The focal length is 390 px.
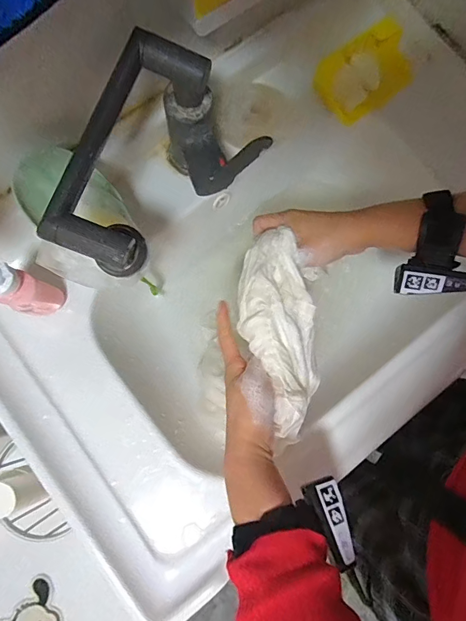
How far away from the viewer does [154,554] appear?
15.98 inches

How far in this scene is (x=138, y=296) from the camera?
0.54 meters

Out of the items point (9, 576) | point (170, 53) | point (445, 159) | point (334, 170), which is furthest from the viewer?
point (9, 576)

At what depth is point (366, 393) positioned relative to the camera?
1.475 ft

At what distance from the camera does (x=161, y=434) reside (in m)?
0.44

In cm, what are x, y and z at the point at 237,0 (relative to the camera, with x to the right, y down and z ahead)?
(0.4, -28.2, 35.4)

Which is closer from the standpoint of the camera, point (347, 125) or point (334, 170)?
point (347, 125)

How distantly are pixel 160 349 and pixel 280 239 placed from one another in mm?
233

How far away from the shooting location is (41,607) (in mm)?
736

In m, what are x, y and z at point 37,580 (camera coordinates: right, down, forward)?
(-0.374, 0.518, 0.747)

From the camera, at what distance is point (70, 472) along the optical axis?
410mm

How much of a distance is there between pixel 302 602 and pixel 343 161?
52.4 centimetres

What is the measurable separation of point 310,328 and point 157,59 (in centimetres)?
28.1

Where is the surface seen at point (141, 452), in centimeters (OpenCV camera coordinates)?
(-10.1, 15.7, 43.2)

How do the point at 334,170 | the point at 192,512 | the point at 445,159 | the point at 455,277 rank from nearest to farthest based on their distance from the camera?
the point at 455,277
the point at 192,512
the point at 445,159
the point at 334,170

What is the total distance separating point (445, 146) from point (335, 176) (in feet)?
0.48

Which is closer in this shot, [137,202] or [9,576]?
[137,202]

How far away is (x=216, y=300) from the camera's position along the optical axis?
1.971 feet

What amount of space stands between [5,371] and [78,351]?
3.04 inches

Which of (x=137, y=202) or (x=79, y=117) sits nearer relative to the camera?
(x=79, y=117)

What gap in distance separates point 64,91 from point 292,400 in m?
0.37

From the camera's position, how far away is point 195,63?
0.34 metres

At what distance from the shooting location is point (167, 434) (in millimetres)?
444
